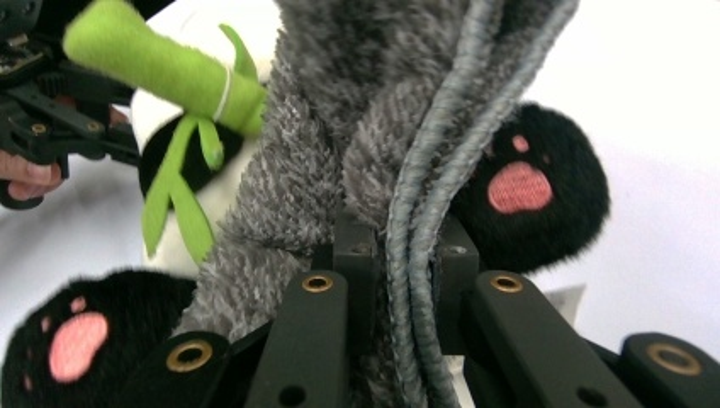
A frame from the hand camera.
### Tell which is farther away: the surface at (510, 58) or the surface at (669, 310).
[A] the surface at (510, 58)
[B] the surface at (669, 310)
[B]

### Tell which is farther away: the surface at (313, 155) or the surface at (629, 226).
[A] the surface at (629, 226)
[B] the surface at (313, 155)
[A]

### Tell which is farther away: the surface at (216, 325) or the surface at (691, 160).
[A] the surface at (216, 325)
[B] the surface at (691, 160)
[B]

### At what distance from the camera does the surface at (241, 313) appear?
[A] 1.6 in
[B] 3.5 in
[B]

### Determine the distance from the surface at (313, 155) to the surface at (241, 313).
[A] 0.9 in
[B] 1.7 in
[B]

